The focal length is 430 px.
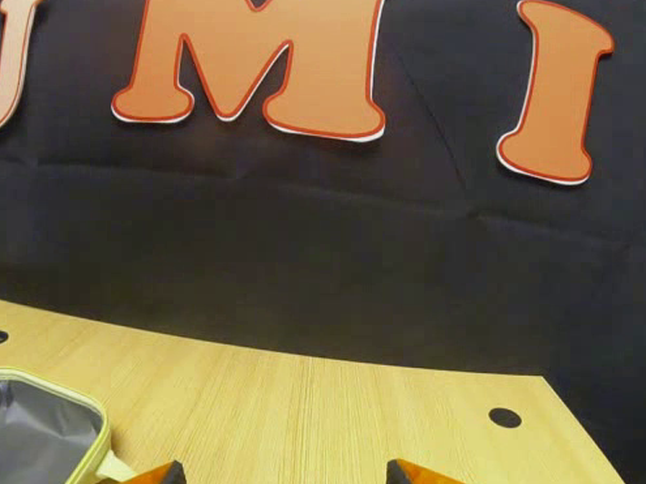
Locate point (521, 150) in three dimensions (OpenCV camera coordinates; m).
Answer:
(0.263, -0.142, 0.502)

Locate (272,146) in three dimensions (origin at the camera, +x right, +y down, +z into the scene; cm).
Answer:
(-6.3, -13.9, 52.3)

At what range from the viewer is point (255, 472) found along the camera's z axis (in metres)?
0.390

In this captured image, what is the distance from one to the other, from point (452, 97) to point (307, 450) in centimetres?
52.2

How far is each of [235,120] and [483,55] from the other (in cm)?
33.5

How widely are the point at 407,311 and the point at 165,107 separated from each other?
0.475m

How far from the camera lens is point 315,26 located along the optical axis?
462 mm

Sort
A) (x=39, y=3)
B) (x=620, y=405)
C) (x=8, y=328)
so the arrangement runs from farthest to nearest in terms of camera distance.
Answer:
1. (x=620, y=405)
2. (x=8, y=328)
3. (x=39, y=3)

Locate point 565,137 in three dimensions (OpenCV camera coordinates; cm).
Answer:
(33.2, -16.9, 49.0)

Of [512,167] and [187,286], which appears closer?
[512,167]

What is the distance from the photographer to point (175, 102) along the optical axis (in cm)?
50.4

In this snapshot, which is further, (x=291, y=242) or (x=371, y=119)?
(x=291, y=242)

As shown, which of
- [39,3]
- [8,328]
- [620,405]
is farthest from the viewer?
[620,405]

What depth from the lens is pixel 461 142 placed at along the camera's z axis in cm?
50.7

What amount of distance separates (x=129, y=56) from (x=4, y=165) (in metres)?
0.301

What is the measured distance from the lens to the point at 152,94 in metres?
0.501

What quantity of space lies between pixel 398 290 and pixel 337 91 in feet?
1.052

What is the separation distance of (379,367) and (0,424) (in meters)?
0.571

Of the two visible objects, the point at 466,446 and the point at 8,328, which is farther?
the point at 8,328

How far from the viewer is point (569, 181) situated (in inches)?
20.16

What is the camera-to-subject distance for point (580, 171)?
0.504 meters

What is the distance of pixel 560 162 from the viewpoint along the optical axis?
0.502m

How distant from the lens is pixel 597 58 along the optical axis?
43.9 cm
